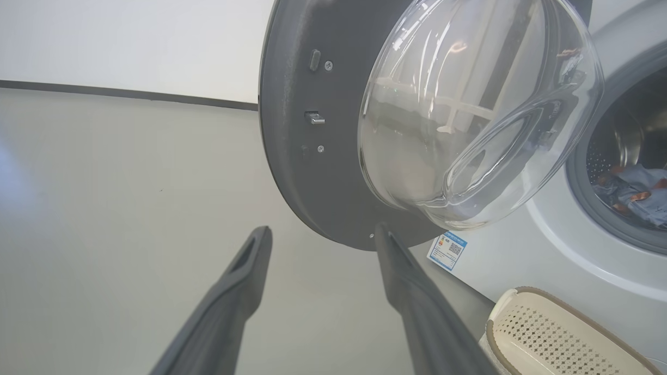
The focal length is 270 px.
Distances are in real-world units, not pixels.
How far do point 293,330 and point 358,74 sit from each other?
0.473 m

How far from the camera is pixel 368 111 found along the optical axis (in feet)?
0.806

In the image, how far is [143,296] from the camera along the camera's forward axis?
0.506m

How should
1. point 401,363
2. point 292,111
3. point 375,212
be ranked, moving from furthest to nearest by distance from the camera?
point 401,363, point 375,212, point 292,111

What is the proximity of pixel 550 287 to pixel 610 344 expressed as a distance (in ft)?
0.399

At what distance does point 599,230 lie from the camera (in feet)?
1.439

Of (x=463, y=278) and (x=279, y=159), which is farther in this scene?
(x=463, y=278)

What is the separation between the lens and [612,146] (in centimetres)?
41.9

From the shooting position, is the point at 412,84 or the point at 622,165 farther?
the point at 622,165

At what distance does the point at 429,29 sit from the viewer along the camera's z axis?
0.219 meters

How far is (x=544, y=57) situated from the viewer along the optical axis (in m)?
0.245

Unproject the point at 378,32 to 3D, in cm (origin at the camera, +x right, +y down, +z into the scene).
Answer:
(3.7, -12.7, 21.4)

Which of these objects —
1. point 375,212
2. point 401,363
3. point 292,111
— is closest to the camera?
point 292,111

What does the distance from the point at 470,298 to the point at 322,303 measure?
1.173ft

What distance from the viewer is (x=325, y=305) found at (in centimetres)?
56.0

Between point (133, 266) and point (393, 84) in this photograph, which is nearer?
point (393, 84)

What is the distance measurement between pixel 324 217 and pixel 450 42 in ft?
0.684

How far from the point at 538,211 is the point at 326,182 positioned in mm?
454

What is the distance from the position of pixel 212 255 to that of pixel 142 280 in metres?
0.142

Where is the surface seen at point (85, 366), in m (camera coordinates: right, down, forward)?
(-0.389, 0.282, 0.389)

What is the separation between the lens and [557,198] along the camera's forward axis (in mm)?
468

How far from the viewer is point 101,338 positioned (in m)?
0.429

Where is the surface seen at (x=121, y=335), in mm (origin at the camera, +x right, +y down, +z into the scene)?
(-365, 257, 438)
